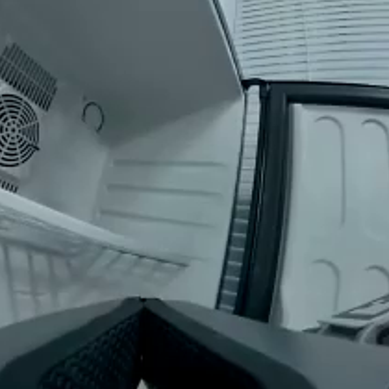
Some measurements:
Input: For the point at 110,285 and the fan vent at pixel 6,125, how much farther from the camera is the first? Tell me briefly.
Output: Roughly 10.9 cm farther from the camera.
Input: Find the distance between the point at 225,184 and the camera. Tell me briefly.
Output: Approximately 35.3 cm.
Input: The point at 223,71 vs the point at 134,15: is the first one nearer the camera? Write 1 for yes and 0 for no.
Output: 0
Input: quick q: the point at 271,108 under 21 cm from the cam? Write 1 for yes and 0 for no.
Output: 0
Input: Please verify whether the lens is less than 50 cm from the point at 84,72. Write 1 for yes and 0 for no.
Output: 1
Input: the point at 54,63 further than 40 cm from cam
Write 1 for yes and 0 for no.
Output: 0
